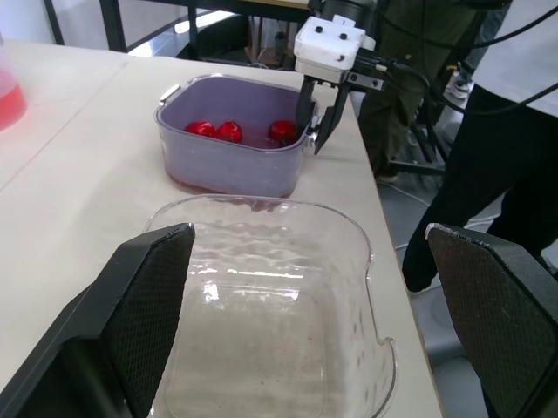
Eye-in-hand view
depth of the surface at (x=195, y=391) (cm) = 21.5
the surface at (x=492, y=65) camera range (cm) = 56.7
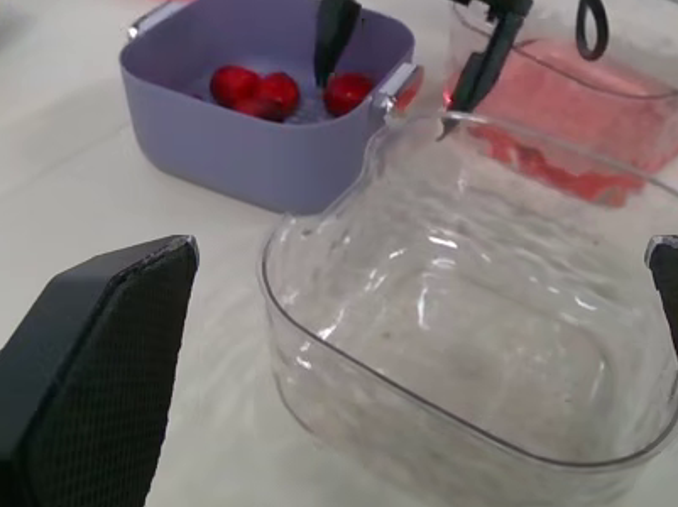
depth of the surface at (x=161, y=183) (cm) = 36.6
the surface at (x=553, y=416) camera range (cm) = 27.1
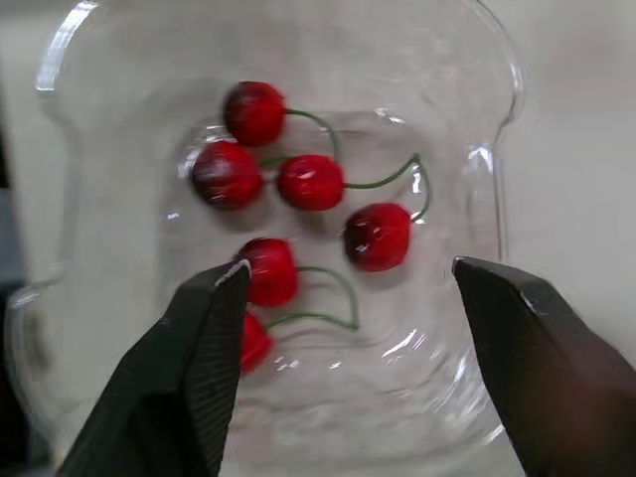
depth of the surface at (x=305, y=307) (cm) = 18.5
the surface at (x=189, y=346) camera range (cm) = 6.3
